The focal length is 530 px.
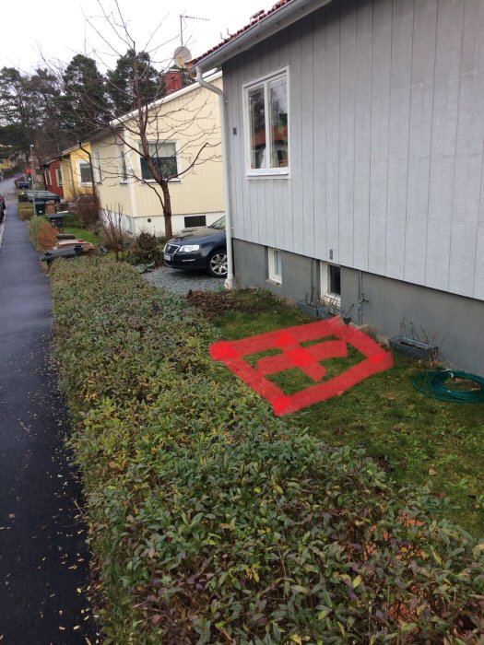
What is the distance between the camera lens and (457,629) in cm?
181

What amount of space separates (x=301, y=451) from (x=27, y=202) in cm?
4747

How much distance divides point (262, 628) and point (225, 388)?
2042mm

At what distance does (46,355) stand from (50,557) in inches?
201

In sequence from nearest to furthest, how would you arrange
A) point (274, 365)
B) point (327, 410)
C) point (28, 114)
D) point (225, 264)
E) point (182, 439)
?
point (182, 439), point (327, 410), point (274, 365), point (225, 264), point (28, 114)

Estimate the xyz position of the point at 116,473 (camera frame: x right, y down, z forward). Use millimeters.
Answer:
(-718, 863, 3010)

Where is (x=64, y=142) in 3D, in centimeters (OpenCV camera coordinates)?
(-1719, -1750, 5103)

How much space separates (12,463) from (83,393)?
1.25 m

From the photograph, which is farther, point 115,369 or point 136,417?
point 115,369

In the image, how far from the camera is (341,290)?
24.4 ft

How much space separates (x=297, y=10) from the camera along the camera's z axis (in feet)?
21.4

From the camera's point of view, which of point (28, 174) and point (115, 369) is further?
point (28, 174)

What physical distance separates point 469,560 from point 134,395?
2.59 metres

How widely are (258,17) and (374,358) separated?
504 centimetres

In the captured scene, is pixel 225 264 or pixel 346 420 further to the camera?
pixel 225 264

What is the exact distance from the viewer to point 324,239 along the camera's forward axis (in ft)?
24.7

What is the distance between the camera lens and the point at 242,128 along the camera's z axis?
9.52 meters

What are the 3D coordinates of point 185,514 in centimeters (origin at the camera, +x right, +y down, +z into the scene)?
(-25, 85, 231)

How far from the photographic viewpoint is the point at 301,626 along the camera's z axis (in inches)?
72.1

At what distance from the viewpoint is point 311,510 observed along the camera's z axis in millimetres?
2363

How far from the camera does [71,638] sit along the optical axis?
3.00 m

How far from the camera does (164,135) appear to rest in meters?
17.1

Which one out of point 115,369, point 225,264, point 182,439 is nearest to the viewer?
point 182,439
